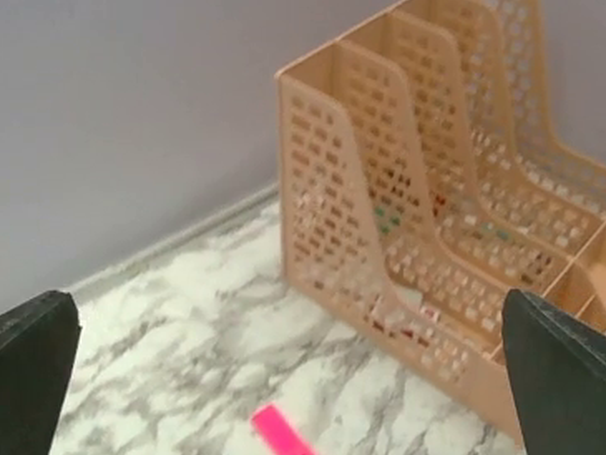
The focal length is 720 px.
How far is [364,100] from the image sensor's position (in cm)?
70.0

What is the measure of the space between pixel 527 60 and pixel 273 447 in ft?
1.697

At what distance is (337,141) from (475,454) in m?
0.319

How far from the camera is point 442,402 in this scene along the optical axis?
71.3 cm

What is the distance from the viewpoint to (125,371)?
743 mm

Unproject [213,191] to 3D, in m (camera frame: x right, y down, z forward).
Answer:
(-0.110, -0.044, 0.893)

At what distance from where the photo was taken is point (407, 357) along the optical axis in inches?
29.08

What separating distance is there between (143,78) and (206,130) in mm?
113

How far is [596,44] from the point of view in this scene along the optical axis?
2.782ft

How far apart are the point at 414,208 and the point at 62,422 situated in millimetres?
413

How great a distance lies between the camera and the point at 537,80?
0.834 meters

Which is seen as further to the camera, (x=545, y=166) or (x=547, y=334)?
(x=545, y=166)

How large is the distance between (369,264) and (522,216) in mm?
266

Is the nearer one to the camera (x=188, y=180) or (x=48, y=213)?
(x=48, y=213)

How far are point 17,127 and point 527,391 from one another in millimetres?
637

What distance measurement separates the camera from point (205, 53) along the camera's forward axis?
2.516 feet

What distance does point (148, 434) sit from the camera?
0.691 meters

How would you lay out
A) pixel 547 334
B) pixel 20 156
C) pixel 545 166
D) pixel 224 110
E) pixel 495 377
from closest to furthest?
pixel 547 334, pixel 495 377, pixel 20 156, pixel 224 110, pixel 545 166

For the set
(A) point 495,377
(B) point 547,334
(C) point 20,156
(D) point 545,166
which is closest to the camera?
(B) point 547,334

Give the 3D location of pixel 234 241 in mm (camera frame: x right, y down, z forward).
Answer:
(-81, 17, 872)

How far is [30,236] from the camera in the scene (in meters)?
0.757

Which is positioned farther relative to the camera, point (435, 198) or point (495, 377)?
point (435, 198)

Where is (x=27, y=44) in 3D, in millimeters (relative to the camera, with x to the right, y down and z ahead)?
(-243, -162, 638)
